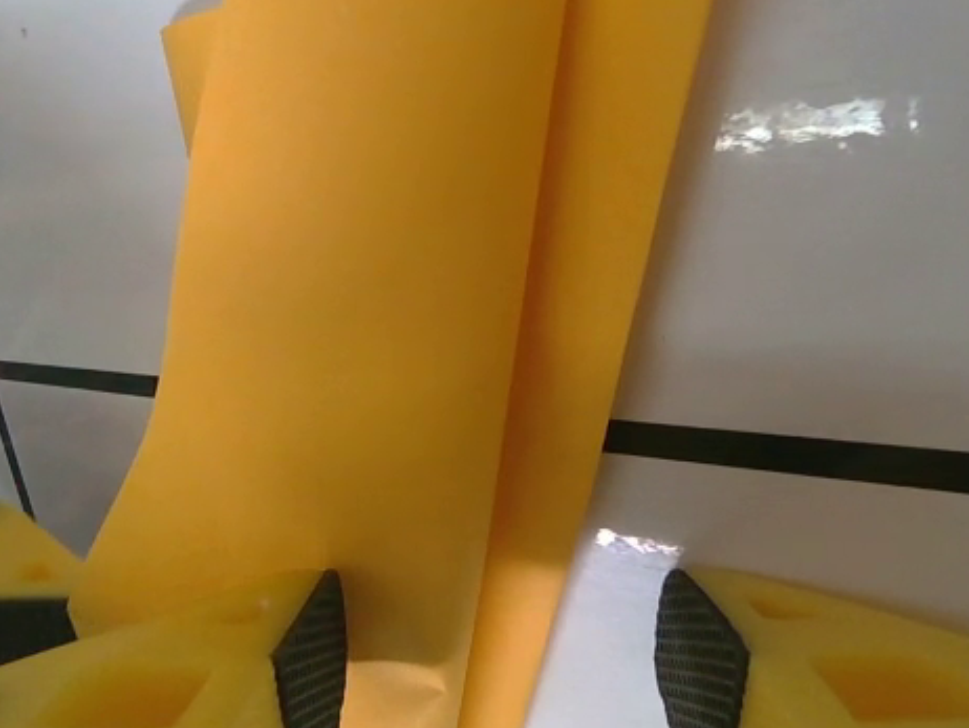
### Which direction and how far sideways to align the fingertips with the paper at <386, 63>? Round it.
Something like 1 centimetre left.

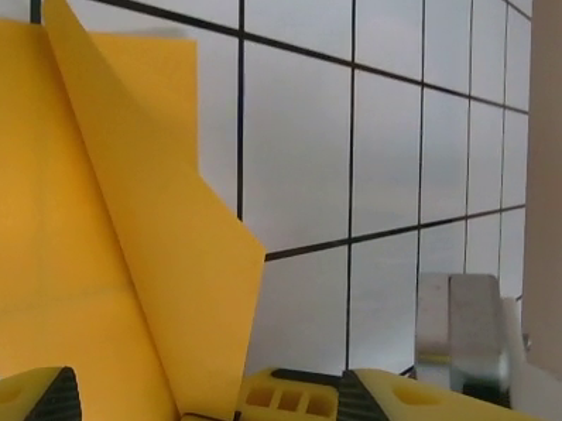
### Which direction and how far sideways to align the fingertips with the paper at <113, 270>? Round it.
Something like 3 centimetres left.

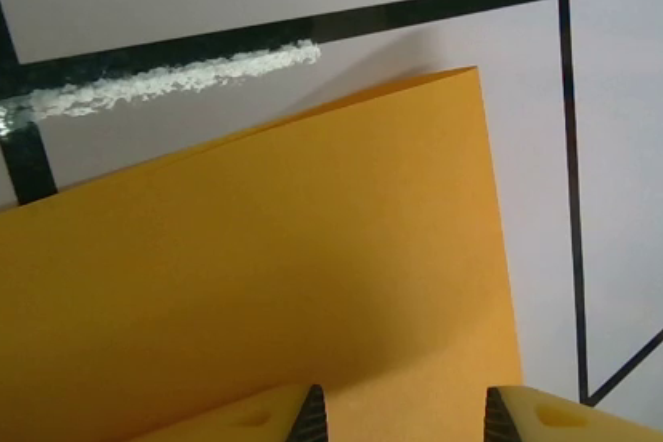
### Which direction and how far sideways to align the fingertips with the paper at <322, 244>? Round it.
Something like 1 centimetre left.

